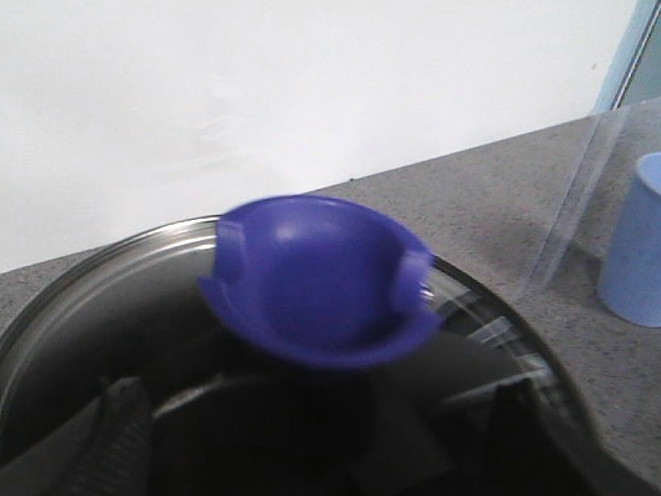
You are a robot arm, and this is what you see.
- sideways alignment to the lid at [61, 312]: Left by 8.1 centimeters.
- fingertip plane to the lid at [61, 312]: 8.0 centimeters.
